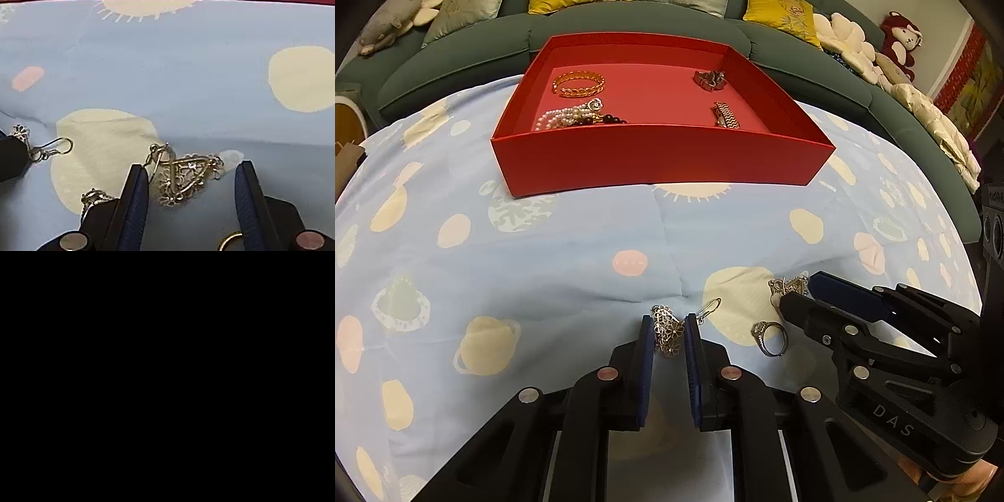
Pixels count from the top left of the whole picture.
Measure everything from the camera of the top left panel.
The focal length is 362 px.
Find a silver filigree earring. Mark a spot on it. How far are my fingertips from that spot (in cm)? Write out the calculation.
Where the fingertips would meet: at (191, 178), depth: about 12.9 cm
Silver filigree earring: at (186, 174), depth: about 13.1 cm
Forward = object depth - fingertip depth = 13.1 - 12.9 = 0.2 cm
Right of the fingertips: about -0.2 cm
Down from the fingertips: about -0.1 cm
Distance = sqrt(forward^2 + right^2 + down^2) = sqrt(0.2^2 + (-0.2)^2 + (-0.1)^2) = 0.3 cm
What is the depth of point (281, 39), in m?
0.156
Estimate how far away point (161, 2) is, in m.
0.184
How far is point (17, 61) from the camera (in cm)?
18.6
